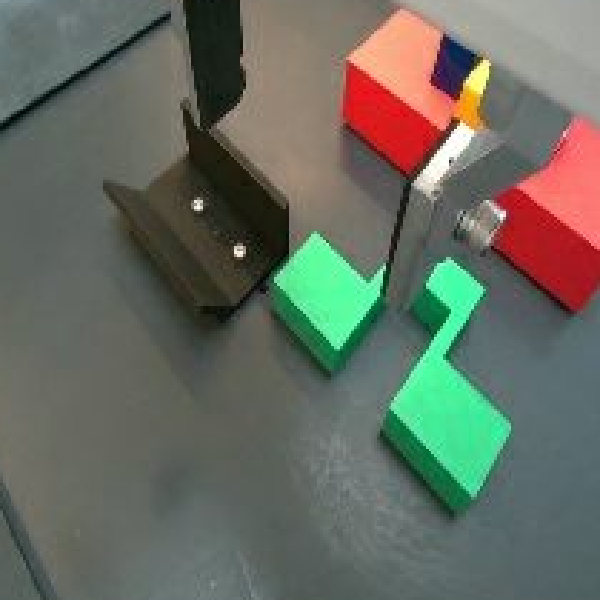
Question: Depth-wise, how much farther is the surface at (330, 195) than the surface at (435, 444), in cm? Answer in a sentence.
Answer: That's about 11 cm.

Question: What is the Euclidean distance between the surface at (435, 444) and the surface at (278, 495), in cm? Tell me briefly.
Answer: approx 10 cm

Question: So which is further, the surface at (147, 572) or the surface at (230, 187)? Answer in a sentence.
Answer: The surface at (230, 187) is farther.

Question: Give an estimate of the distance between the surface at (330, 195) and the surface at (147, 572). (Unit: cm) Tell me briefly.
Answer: Looks like 25 cm.

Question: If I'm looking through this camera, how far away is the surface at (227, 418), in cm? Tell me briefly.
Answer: 30 cm, roughly.

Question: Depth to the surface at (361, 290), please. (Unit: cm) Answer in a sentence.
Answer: That's 31 cm.

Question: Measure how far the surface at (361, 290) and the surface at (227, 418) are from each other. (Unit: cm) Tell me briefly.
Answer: Best guess: 11 cm.

